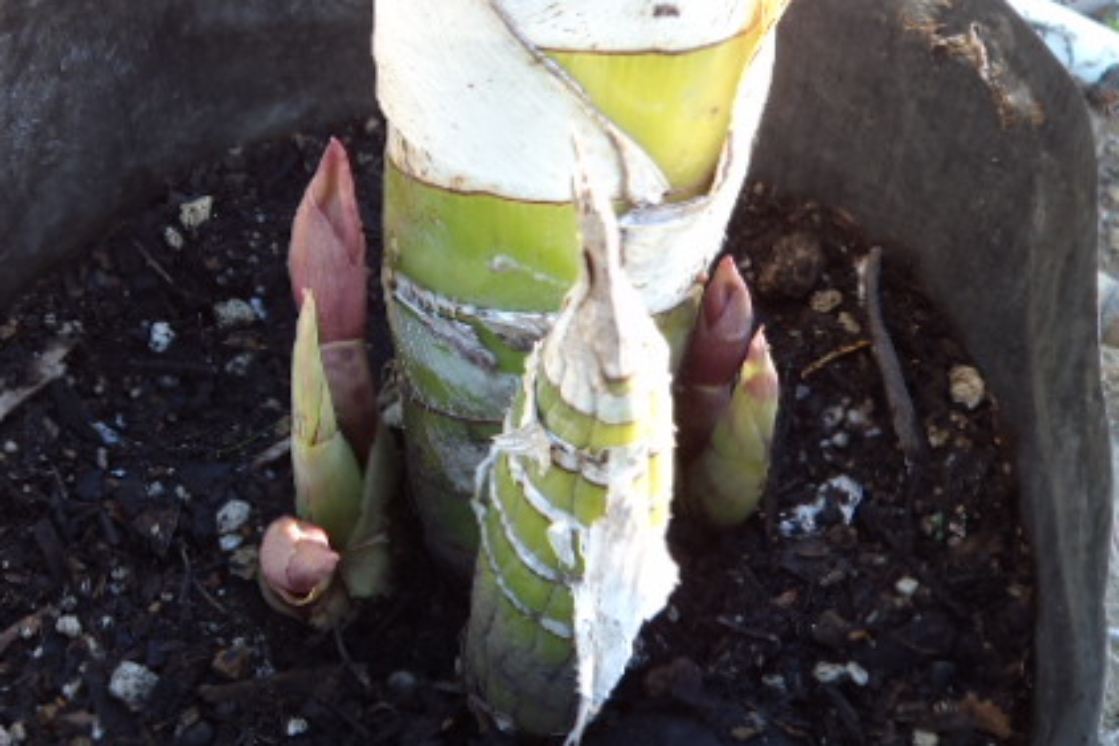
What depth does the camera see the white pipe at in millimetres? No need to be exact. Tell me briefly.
Close to 853 mm.
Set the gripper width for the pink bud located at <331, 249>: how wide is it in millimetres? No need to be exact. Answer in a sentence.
My estimate is 18 mm.
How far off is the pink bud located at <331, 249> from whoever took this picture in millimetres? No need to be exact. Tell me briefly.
About 567 mm.
